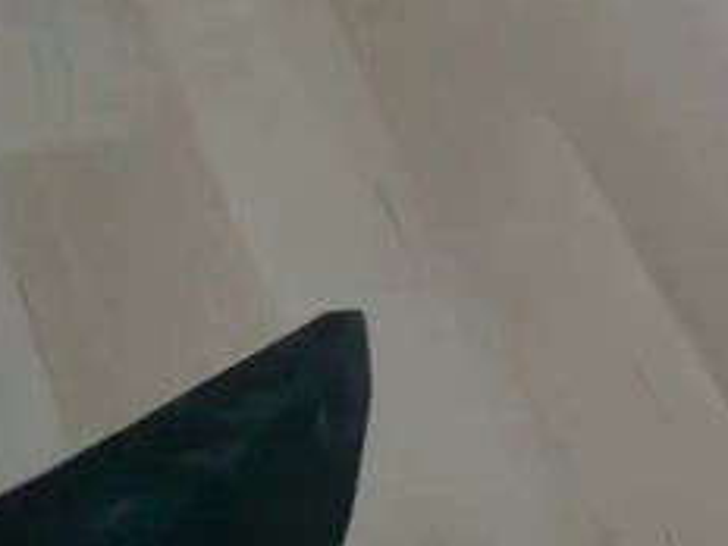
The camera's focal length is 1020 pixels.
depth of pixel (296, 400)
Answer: About 87 millimeters.
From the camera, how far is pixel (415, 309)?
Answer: About 245 millimeters.
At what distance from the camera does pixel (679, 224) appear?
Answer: About 269 millimeters.
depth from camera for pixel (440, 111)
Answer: About 275 millimeters.
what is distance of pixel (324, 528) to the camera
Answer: About 79 millimeters.
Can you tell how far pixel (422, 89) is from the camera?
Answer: About 277 millimeters.
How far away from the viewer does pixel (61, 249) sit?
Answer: About 239 millimeters.
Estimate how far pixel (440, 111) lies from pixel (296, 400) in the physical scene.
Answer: About 198 millimeters.
